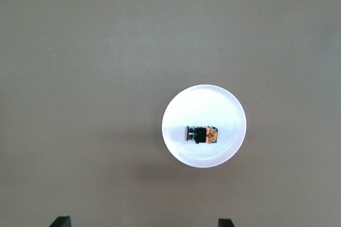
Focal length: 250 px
In the photo, the orange switch located at (202,134) is found to the right of the gripper.
The fingertips would draw level with the orange switch located at (202,134) after a forward move of 382 millimeters.
